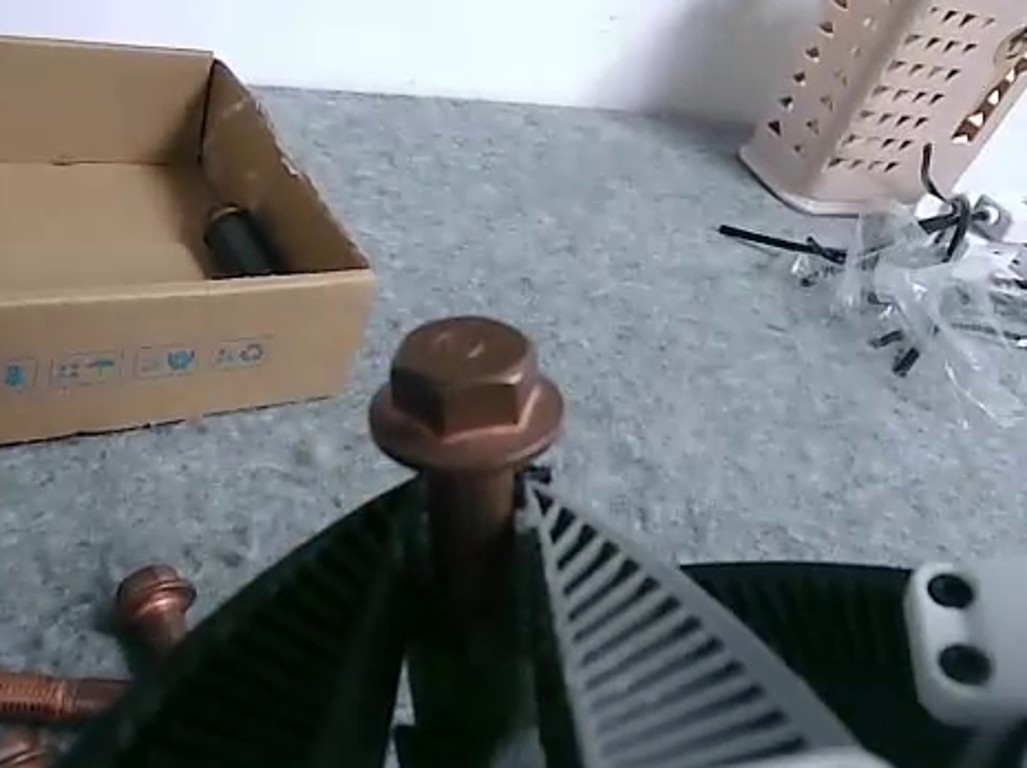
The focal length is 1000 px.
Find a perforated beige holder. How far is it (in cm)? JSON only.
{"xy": [911, 38], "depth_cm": 55.7}
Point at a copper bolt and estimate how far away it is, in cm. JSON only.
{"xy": [467, 398], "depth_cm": 10.6}
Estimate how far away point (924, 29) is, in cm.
55.4
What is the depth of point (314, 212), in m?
0.354
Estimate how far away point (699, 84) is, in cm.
64.7
